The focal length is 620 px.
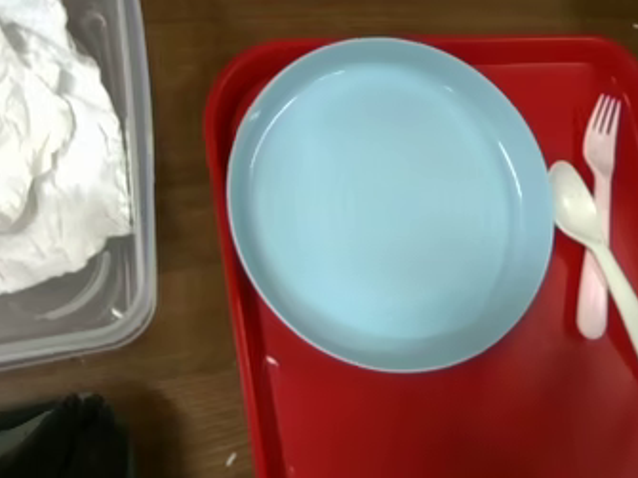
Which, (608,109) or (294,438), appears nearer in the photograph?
(294,438)

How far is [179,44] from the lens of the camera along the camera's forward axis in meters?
0.344

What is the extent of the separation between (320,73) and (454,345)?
0.167 meters

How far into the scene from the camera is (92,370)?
0.308m

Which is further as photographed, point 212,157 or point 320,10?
point 320,10

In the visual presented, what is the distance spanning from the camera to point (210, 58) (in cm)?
34.7

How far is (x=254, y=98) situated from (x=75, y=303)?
13.5cm

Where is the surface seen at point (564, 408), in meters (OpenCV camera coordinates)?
(0.144, 0.100, 0.349)

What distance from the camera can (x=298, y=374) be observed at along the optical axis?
0.323m

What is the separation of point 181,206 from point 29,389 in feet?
0.346

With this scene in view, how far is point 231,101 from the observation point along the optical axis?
1.101 feet

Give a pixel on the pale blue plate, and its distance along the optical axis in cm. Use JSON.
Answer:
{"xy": [387, 204], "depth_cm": 34.8}

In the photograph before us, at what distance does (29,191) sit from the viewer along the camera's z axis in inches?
11.79

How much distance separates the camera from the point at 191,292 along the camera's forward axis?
0.323 metres

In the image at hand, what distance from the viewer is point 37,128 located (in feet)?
0.991

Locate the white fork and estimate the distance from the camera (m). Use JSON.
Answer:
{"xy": [604, 130], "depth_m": 0.382}

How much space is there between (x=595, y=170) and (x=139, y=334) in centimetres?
28.0

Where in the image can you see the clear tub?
(136, 149)

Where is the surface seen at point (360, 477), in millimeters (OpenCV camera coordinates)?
(22, 121, 320)
